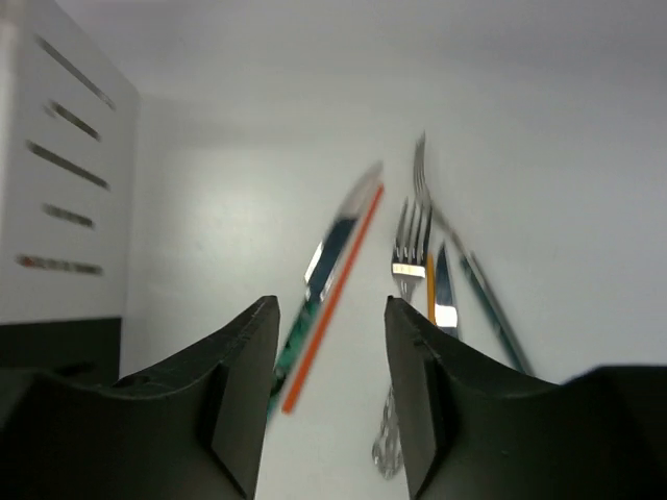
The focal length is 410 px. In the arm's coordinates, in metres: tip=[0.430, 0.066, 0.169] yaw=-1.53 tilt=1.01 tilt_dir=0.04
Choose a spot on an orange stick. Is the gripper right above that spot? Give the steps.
Orange stick: at (330, 305)
Spot straight below the gripper: (336, 308)
Gap right in the picture ≈ -0.004 m
Gap up in the picture ≈ 0.002 m
Picture right, in the arm's axes = (cos(yaw), sin(yaw)) = (cos(-1.53), sin(-1.53)) = (0.041, -0.999)
Picture up, in the arm's axes = (-sin(yaw), cos(yaw)) = (0.999, 0.041)
Move = gap right × picture right + gap up × picture up = -0.004 × (0.041, -0.999) + 0.002 × (0.999, 0.041) = (0.002, 0.004) m
New position = tip + move = (0.430, 0.066) + (0.002, 0.004) = (0.432, 0.070) m
Length of the move = √(0.002² + 0.004²) = 0.004 m
Lined up (within 0.02 m)? 0.004 < 0.02, so yes
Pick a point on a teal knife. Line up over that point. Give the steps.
Teal knife: at (325, 264)
Spot straight below the gripper: (336, 308)
Gap right in the picture ≈ -0.008 m
Gap up in the picture ≈ 0.034 m
Picture right, in the arm's axes = (cos(yaw), sin(yaw)) = (cos(-1.53), sin(-1.53)) = (0.041, -0.999)
Picture up, in the arm's axes = (-sin(yaw), cos(yaw)) = (0.999, 0.041)
Move = gap right × picture right + gap up × picture up = -0.008 × (0.041, -0.999) + 0.034 × (0.999, 0.041) = (0.034, 0.009) m
New position = tip + move = (0.430, 0.066) + (0.034, 0.009) = (0.464, 0.075) m
Length of the move = √(0.034² + 0.009²) = 0.035 m
Already lined up (within 0.02 m)? 0.035 ≥ 0.02, so no
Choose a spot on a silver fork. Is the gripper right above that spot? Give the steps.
Silver fork: at (414, 247)
Spot straight below the gripper: (336, 308)
Gap right in the picture ≈ 0.060 m
Gap up in the picture ≈ 0.046 m
Picture right, in the arm's axes = (cos(yaw), sin(yaw)) = (cos(-1.53), sin(-1.53)) = (0.041, -0.999)
Picture up, in the arm's axes = (-sin(yaw), cos(yaw)) = (0.999, 0.041)
Move = gap right × picture right + gap up × picture up = 0.060 × (0.041, -0.999) + 0.046 × (0.999, 0.041) = (0.048, -0.058) m
New position = tip + move = (0.430, 0.066) + (0.048, -0.058) = (0.478, 0.008) m
Length of the move = √(0.048² + (-0.058)²) = 0.075 m
Lined up (within 0.02 m)? 0.075 ≥ 0.02, so no
